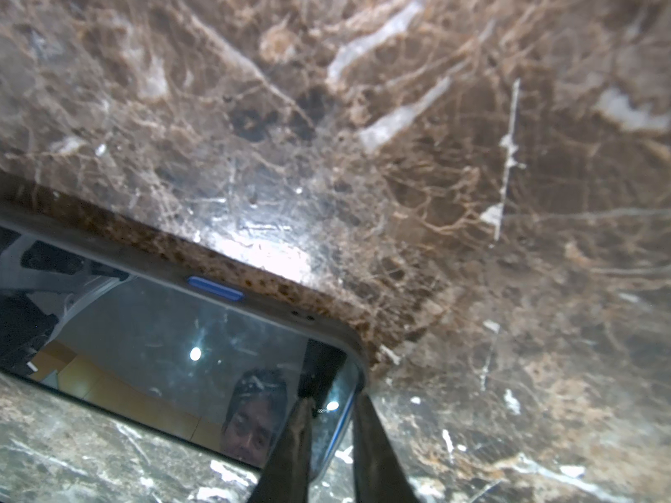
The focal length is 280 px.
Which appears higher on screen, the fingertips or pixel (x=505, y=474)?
The fingertips.
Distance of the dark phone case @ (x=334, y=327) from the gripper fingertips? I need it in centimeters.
2.8 centimeters.
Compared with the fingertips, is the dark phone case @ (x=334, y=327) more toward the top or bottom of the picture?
Top.
